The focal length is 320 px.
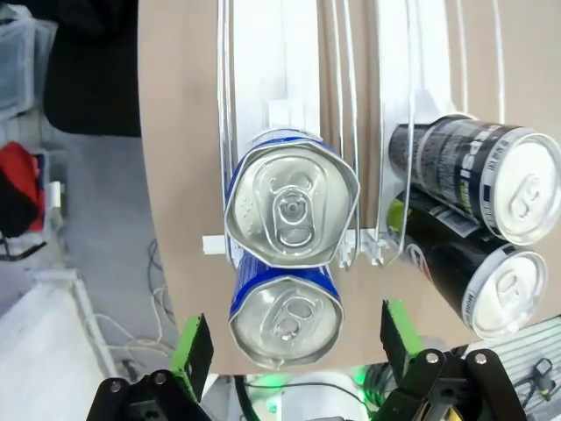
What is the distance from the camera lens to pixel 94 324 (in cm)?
133.7

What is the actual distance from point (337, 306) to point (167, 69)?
22.0 cm

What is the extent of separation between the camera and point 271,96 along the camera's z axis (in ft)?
0.762

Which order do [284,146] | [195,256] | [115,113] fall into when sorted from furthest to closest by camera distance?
[115,113] → [195,256] → [284,146]

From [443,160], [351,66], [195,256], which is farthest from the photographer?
[195,256]

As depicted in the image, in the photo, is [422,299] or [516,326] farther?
[422,299]

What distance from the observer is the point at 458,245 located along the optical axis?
0.526 feet

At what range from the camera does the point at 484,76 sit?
23.2 cm

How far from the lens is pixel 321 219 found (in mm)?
119

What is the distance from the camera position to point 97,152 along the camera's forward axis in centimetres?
110.4

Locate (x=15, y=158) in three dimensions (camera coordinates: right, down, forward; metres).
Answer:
(-1.015, -0.258, 0.852)

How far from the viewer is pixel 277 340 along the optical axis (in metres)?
0.136

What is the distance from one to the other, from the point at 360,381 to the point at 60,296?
1.367 metres

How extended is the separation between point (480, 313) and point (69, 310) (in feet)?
5.251

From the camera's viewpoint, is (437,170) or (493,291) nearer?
(493,291)

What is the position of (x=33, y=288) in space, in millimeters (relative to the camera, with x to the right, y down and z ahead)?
(-1295, 311, 1235)

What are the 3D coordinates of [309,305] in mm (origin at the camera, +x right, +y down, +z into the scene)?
(10, 33, 132)

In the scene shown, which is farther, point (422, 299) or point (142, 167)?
point (142, 167)

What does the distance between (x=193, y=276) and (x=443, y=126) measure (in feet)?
0.790

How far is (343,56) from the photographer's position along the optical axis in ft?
0.738

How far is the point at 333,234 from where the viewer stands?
12.2cm

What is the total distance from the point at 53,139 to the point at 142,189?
1.642 ft

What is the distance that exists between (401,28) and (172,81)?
0.637 feet
